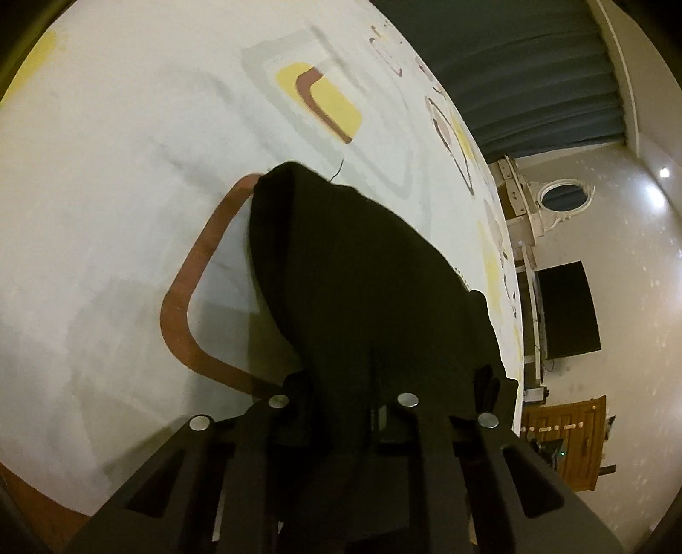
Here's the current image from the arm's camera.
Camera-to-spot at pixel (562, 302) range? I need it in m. about 1.592m
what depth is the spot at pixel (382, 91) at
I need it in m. about 0.267m
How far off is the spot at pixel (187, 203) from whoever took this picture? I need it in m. about 0.082m
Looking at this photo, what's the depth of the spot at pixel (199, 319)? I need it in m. about 0.080m
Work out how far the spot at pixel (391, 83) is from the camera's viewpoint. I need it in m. about 0.315m
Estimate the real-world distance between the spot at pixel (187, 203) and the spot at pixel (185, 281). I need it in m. about 0.030m
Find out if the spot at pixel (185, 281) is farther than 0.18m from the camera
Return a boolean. false
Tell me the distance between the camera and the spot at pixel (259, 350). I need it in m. about 0.096m
